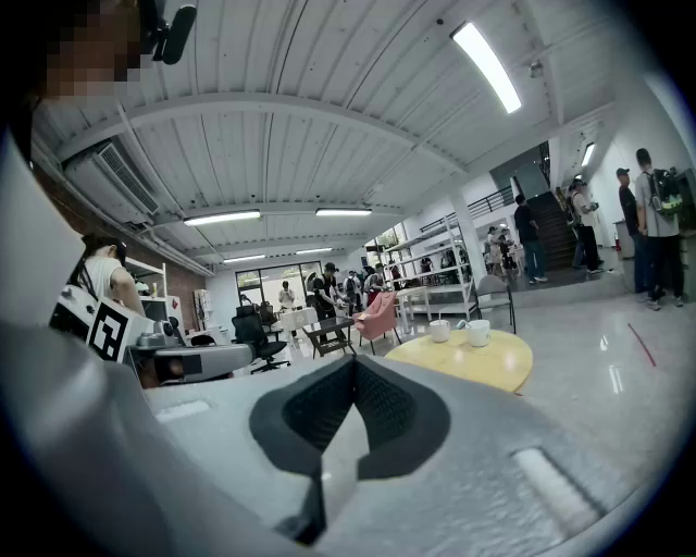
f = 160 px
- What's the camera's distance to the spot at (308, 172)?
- 2.32 meters
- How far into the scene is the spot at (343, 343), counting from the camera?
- 2.28 meters
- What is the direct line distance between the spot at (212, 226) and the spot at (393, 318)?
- 4.19 meters
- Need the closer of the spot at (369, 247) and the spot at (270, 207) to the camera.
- the spot at (270, 207)
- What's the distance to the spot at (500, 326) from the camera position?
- 1.94 meters
